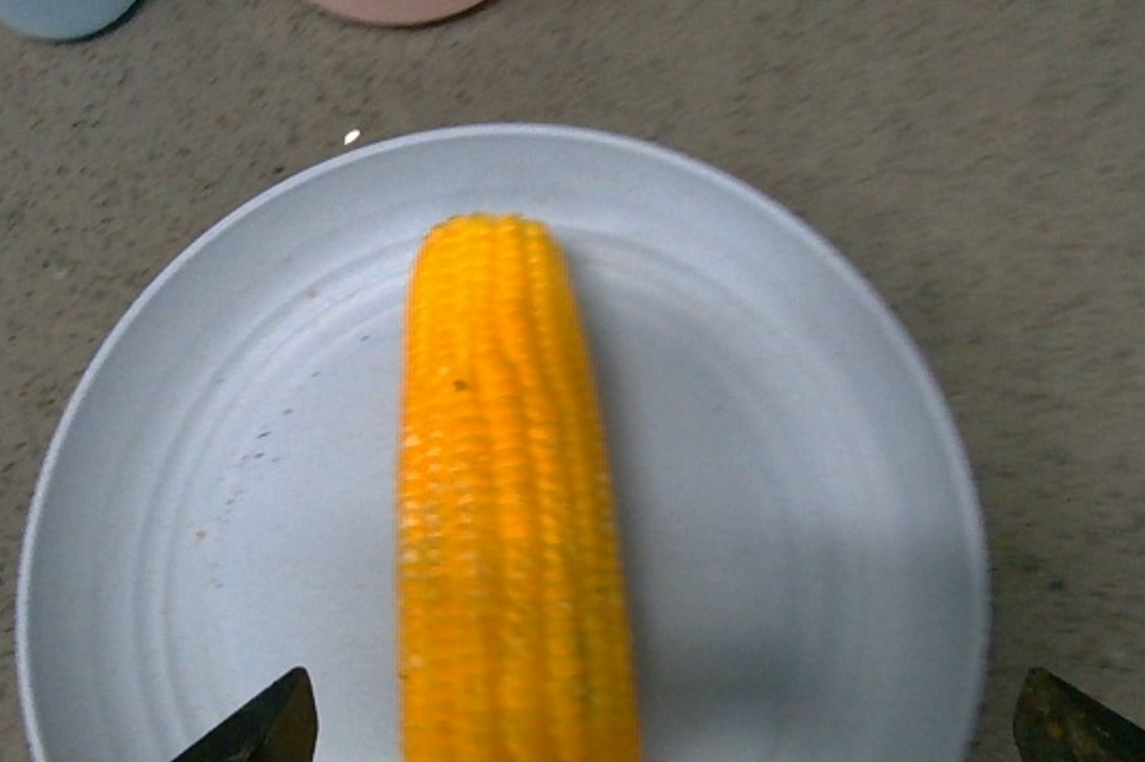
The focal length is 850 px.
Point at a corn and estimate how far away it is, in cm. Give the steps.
Pixel: (520, 733)
Edge pixels: (398, 569), (617, 561)
Size in the image = sqrt((617 - 398)**2 + (569 - 561)**2) = 219 px
Physical size ~ 4.6 cm
Distance = focal length * physical size / size in the image = 850 * 4.6 / 219 = 17.9 cm
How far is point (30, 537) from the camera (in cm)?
19.9
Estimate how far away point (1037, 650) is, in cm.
21.0
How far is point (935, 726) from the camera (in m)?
0.185
